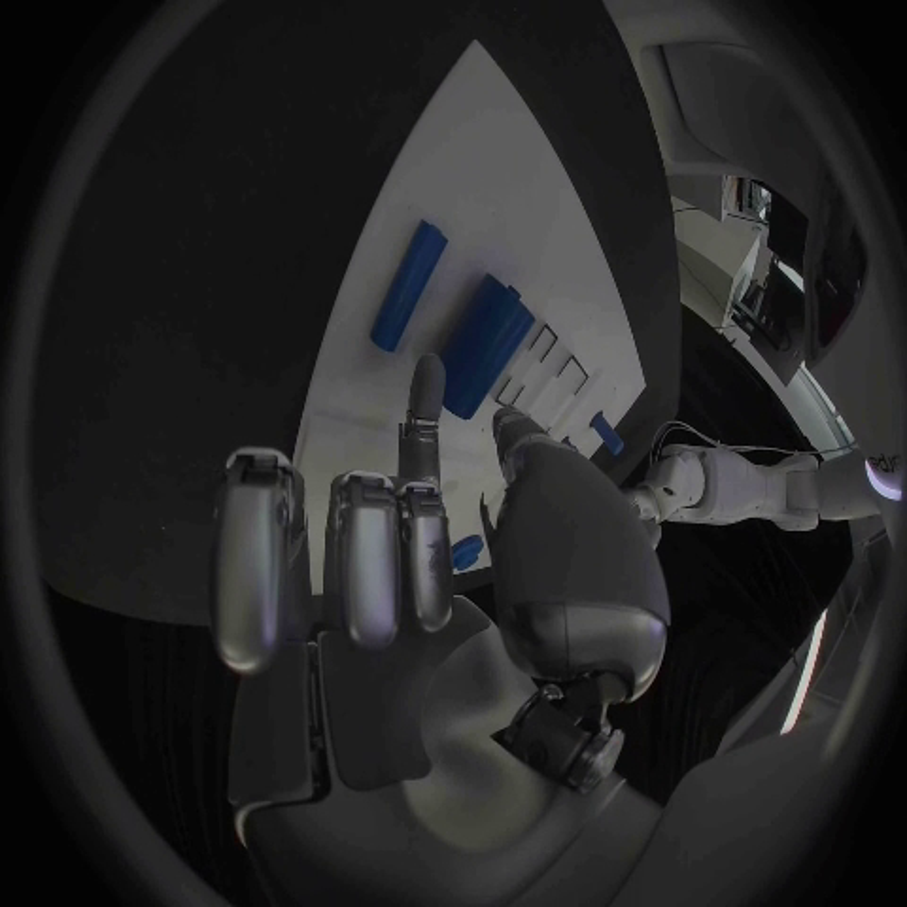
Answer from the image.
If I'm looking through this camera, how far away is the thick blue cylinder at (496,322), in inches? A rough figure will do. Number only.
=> 5
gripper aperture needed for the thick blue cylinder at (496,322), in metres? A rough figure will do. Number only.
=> 0.03
